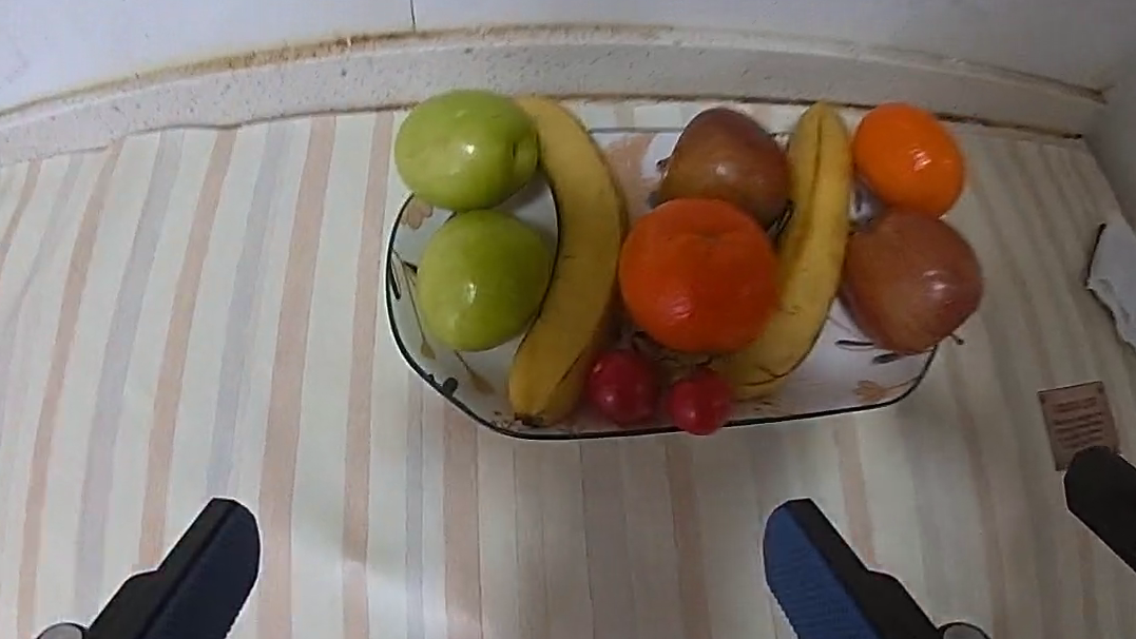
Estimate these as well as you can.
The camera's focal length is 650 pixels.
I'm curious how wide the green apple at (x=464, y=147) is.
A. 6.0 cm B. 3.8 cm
A
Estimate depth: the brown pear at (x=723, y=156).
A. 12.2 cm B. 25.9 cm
B
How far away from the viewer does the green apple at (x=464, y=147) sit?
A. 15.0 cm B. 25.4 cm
B
